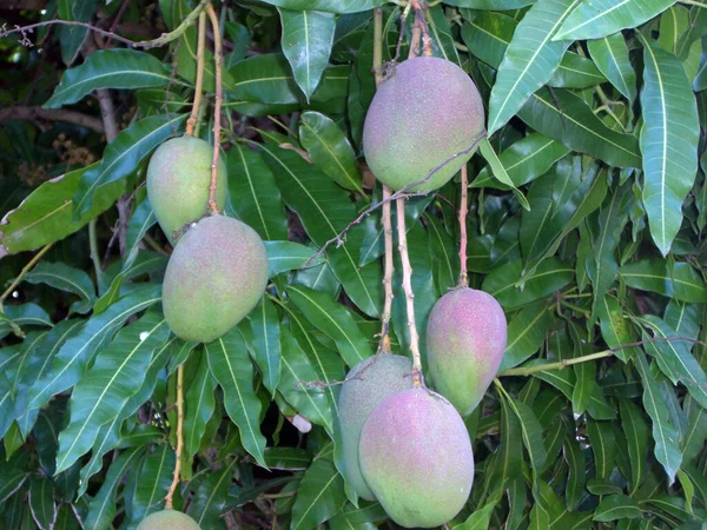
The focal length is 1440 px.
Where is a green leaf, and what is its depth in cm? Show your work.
Location: (667, 141)
Edges: (658, 45), (667, 252)
Size in pixels = √((667 − 658)² + (252 − 45)²) = 207 px
Real size ≈ 17.4 cm
Distance = focal length × real size ÷ size in pixels = 1440 × 17.4 ÷ 207 = 121.0 cm
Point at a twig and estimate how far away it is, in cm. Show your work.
Location: (408, 293)
Edges: (398, 199), (417, 385)
Size in pixels = √((417 − 398)² + (385 − 199)²) = 187 px
Real size ≈ 14.8 cm
Distance = focal length × real size ÷ size in pixels = 1440 × 14.8 ÷ 187 = 114.0 cm
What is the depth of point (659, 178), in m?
1.182
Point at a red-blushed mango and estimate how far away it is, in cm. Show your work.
Location: (364, 402)
Edges: (347, 479), (384, 353)
Size in pixels = √((384 − 347)² + (479 − 353)²) = 131 px
Real size ≈ 10.5 cm
Distance = focal length × real size ÷ size in pixels = 1440 × 10.5 ÷ 131 = 115.4 cm
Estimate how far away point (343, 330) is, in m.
1.416
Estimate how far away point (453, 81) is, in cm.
113.5
